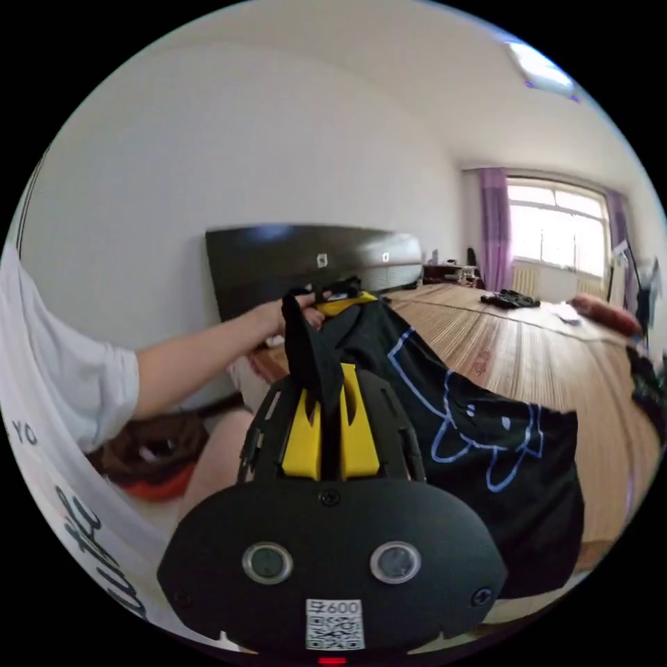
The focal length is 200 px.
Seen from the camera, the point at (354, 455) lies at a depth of 6.2 centimeters.
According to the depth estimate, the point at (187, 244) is 94.3 centimeters from the camera.
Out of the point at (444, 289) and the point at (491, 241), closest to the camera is the point at (444, 289).
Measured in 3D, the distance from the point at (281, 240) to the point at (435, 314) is 115.0 centimeters.
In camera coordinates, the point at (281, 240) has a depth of 127.6 centimeters.
